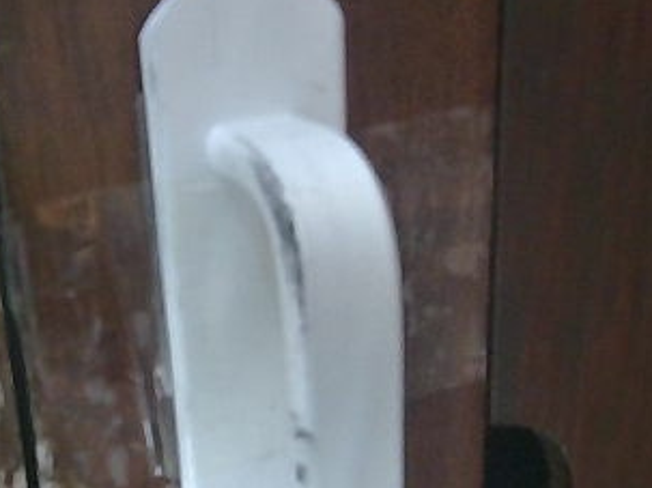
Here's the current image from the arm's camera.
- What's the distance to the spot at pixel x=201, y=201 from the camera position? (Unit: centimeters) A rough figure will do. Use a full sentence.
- The z-distance from the camera to the spot at pixel x=201, y=201 is 14 centimeters.
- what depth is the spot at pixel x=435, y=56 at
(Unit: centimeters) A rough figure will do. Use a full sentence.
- The distance between the camera and the spot at pixel x=435, y=56 comes out to 16 centimeters.
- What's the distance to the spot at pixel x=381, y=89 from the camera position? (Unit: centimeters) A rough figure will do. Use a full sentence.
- In camera coordinates, the spot at pixel x=381, y=89 has a depth of 16 centimeters.
